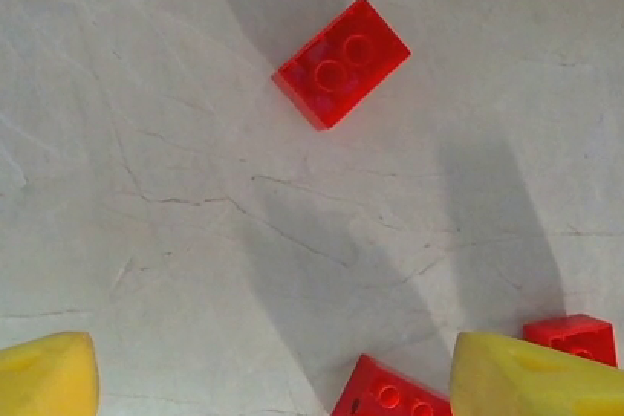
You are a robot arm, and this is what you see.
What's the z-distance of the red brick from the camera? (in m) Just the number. 0.244
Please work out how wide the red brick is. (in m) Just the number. 0.032
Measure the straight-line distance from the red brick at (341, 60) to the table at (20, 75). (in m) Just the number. 0.131
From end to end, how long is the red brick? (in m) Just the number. 0.050
